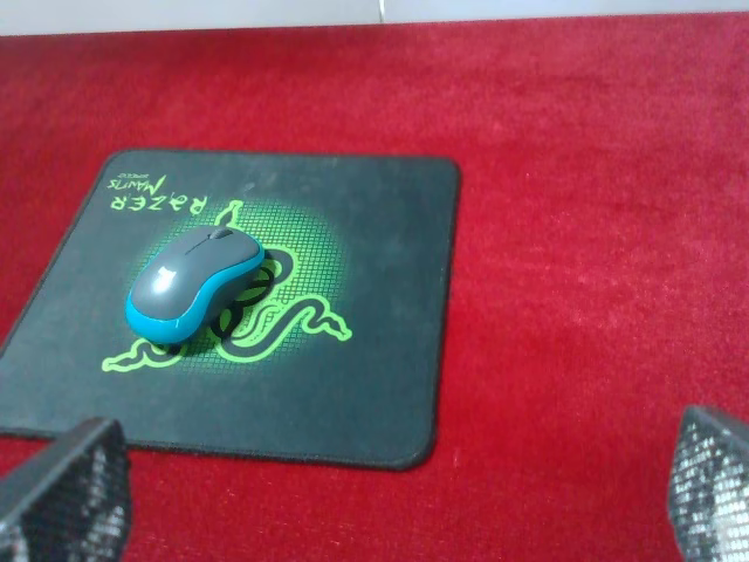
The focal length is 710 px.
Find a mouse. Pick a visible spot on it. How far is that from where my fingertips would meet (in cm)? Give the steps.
Where the fingertips would meet: at (391, 459), depth ≈ 12.0 cm
Mouse: at (193, 282), depth ≈ 40.8 cm
Forward = object depth - fingertip depth = 40.8 - 12.0 = 28.8 cm
Right of the fingertips ≈ -10.7 cm
Down from the fingertips ≈ -2.9 cm
Straight-line distance = sqrt(forward^2 + right^2 + down^2) = sqrt(28.8^2 + (-10.7)^2 + (-2.9)^2) = 30.9 cm
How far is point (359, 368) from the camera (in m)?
0.41
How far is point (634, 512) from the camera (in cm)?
35.3
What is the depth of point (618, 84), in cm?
57.7
